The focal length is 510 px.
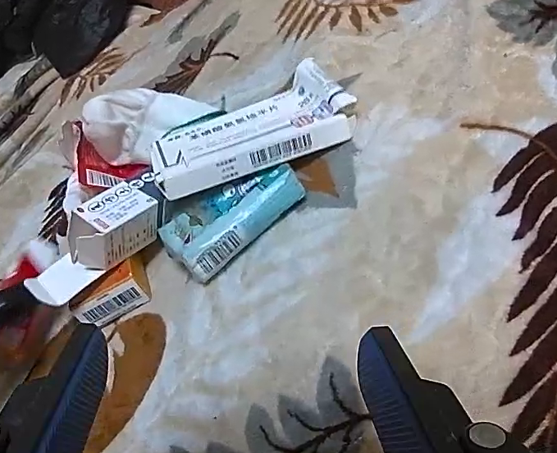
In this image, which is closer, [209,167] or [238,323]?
[238,323]

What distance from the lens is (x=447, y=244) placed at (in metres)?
0.208

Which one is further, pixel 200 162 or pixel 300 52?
pixel 300 52

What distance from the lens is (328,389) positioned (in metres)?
0.195

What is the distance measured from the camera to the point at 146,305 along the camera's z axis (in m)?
0.287

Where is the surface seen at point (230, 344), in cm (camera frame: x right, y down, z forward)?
(-2.2, 5.6, 23.6)

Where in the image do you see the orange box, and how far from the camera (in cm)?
(113, 296), 28.0 cm

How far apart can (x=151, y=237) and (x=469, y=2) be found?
25.0 centimetres

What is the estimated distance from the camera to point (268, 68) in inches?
14.84

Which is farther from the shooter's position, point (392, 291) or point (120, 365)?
point (120, 365)

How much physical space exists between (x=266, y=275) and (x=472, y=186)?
0.110m

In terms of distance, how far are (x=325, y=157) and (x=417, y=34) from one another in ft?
0.363

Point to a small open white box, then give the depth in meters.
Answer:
[113,230], 0.259 meters

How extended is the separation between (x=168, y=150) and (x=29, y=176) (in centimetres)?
25.2

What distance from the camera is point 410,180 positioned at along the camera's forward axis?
0.799ft

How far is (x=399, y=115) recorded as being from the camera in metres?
0.274

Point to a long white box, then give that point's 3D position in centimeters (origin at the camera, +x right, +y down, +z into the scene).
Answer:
(257,148), at (-1.1, -4.3, 27.2)

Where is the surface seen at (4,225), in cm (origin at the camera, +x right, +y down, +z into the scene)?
(-26.1, 0.1, 43.2)

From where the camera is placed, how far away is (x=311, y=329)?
0.715 feet

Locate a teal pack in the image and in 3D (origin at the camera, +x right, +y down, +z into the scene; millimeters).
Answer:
(231, 223), at (-24, -1, 259)

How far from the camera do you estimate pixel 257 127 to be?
0.292 meters
